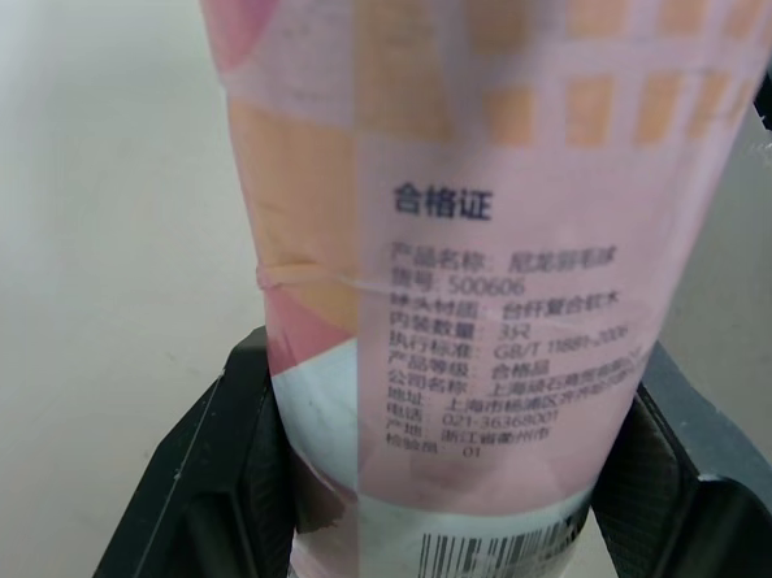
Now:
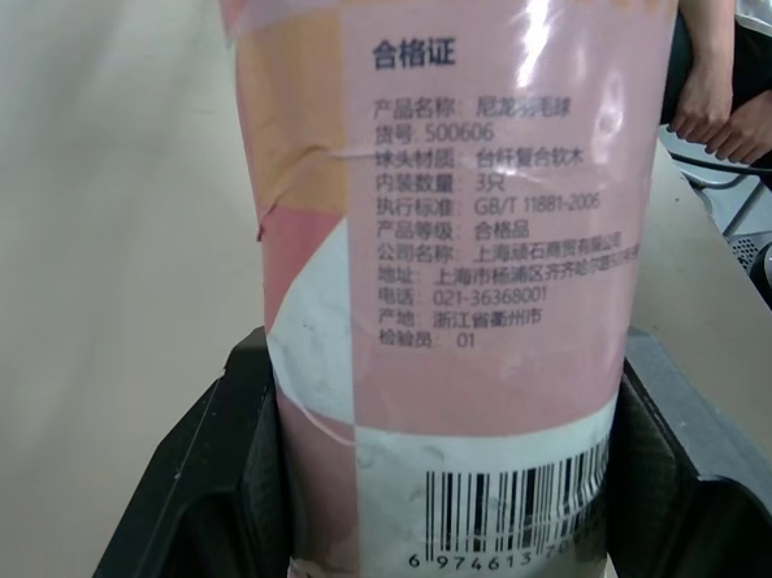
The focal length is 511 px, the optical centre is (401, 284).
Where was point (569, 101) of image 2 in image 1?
moved
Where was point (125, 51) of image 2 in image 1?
out of view
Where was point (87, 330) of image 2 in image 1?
[73, 116]
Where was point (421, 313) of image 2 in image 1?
moved
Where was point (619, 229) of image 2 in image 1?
moved
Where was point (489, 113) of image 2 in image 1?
moved
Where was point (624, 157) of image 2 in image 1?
moved
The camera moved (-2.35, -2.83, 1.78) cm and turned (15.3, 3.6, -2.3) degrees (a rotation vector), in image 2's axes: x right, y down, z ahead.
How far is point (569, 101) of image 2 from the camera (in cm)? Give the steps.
Match in image 1: it moved, so can't triangulate
Estimated depth: about 5.5 cm
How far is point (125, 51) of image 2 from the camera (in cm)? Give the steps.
Match in image 1: out of view, so can't triangulate
Estimated depth: about 22.3 cm
